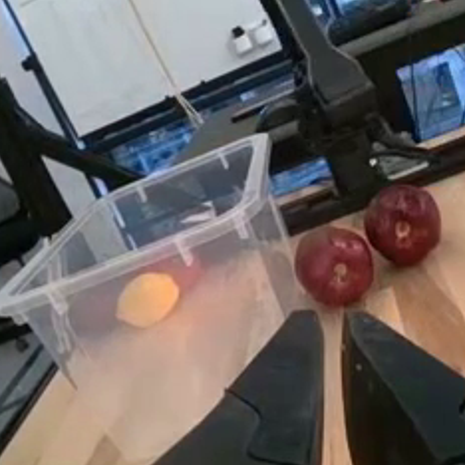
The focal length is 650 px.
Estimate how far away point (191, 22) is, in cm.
332.7
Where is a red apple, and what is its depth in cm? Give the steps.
Location: (402, 215)
Edges: (376, 195), (429, 249)
Apparent size = √((429 - 376)² + (249 - 195)²) = 76 px
True size ≈ 6.6 cm
Distance = focal length · true size / apparent size = 650 · 6.6 / 76 = 56.4 cm
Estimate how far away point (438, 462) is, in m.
0.06
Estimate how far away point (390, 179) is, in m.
0.76
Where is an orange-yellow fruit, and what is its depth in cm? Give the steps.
Location: (152, 295)
Edges: (120, 300), (177, 300)
Apparent size = 177 - 120 = 57 px
True size ≈ 3.6 cm
Distance = focal length · true size / apparent size = 650 · 3.6 / 57 = 41.1 cm
